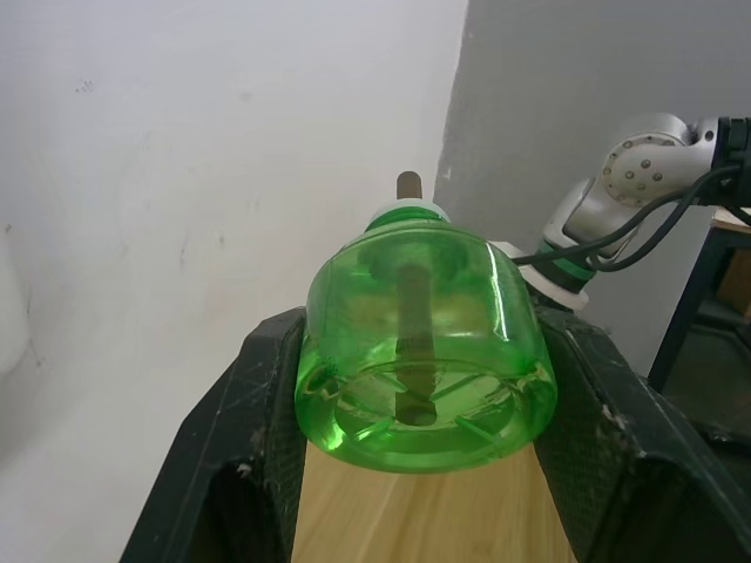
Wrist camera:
1. From this photo, how wide is the green liquid bottle seen at (x=426, y=375)? Tell me briefly.
The green liquid bottle seen at (x=426, y=375): about 0.039 meters.
2. How long is the green liquid bottle seen at (x=426, y=375) at its longest point? Tell me briefly.
0.056 meters.
